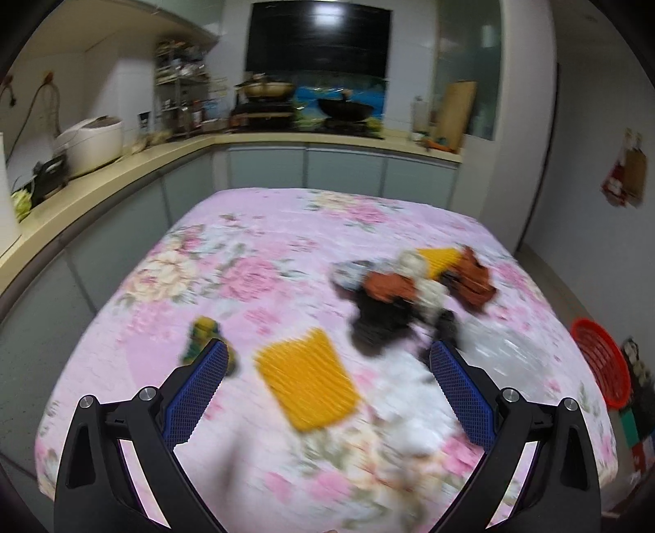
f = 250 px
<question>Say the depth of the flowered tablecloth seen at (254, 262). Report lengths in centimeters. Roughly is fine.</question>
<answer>32 centimetres</answer>
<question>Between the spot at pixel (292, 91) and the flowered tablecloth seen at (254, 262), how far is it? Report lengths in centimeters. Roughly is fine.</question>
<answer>119 centimetres</answer>
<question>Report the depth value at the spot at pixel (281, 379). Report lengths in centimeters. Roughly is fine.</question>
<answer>18 centimetres</answer>
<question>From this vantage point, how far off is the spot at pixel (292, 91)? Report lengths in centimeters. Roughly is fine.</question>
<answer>106 centimetres</answer>
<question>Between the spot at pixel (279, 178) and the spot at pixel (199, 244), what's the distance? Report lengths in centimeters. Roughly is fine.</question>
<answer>84 centimetres</answer>
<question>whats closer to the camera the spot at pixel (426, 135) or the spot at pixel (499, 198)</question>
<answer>the spot at pixel (499, 198)</answer>
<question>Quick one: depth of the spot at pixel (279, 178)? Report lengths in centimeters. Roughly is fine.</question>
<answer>109 centimetres</answer>
